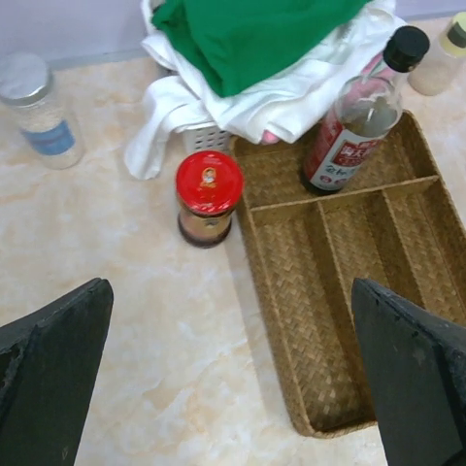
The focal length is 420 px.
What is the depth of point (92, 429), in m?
0.448
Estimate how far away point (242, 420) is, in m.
0.466
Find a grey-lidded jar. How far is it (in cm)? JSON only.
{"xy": [21, 78], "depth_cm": 40.8}
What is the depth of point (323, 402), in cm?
47.8
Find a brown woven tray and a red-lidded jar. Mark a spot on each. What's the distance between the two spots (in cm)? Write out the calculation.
Brown woven tray: pixel (379, 232), depth ≈ 53.5 cm
Red-lidded jar: pixel (210, 175), depth ≈ 40.7 cm
Offset in the image plane ≈ 21.7 cm
Depth offset = 53.5 - 40.7 = 12.8 cm
Total distance = sqrt(offset in the image plane^2 + depth offset^2) = sqrt(21.7^2 + 12.8^2) = 25.2 cm
